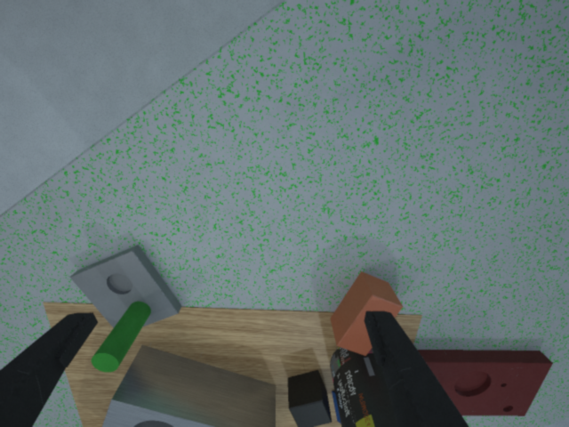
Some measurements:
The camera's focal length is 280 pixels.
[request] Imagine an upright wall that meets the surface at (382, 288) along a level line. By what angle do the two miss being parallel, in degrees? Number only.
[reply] 0
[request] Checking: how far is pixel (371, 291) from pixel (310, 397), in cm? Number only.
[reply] 14.1
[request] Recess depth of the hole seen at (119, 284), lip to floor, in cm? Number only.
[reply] 0.5
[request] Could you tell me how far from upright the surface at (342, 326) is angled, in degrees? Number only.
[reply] 0
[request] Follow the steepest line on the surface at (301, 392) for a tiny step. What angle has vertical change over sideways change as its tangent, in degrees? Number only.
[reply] 90
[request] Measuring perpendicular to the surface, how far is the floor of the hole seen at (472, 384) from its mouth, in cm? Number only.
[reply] 0.6
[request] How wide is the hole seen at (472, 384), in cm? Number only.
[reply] 3.9
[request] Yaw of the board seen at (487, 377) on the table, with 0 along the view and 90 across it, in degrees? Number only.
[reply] 85
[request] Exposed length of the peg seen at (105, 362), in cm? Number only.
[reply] 5.8
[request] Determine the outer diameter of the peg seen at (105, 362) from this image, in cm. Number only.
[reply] 2.0
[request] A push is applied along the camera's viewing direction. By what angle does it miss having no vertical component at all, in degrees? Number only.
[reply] 68
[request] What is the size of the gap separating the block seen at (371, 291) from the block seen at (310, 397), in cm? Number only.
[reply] 7.0
